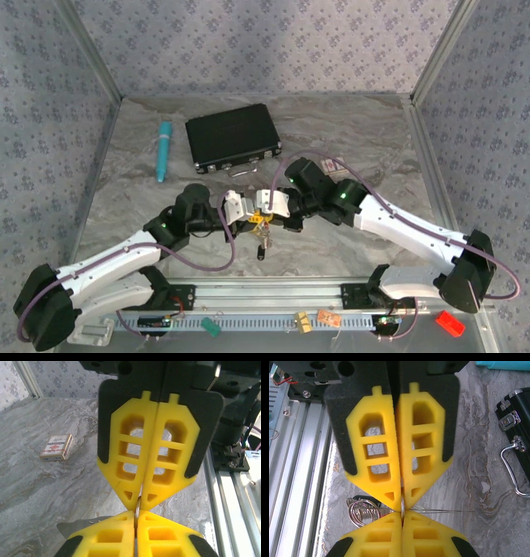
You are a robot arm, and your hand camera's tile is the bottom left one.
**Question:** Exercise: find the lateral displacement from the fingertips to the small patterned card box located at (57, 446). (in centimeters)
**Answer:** For the small patterned card box located at (57, 446): 19.8 cm left.

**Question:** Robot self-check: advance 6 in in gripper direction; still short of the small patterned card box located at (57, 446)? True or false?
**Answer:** True.

